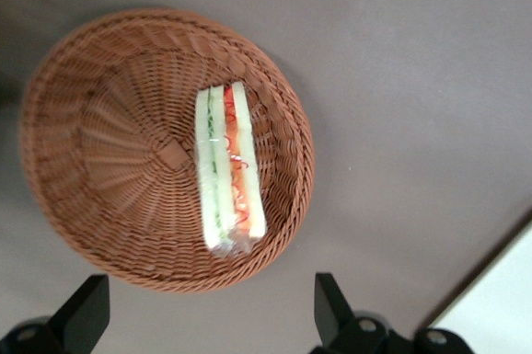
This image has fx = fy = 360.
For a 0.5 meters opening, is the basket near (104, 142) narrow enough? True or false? true
